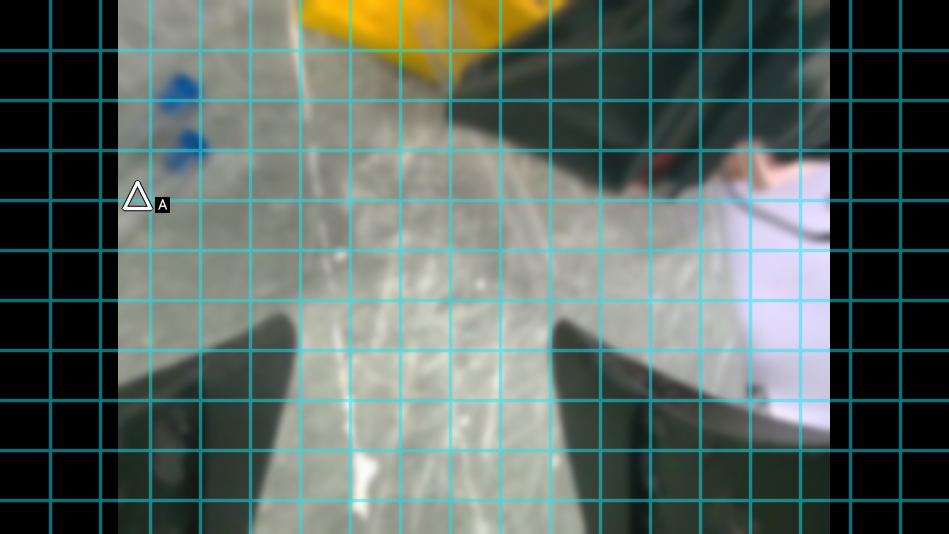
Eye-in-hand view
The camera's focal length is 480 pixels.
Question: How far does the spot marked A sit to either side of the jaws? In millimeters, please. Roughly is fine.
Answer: Looks like 130 mm left.

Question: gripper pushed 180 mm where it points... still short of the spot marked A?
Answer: no

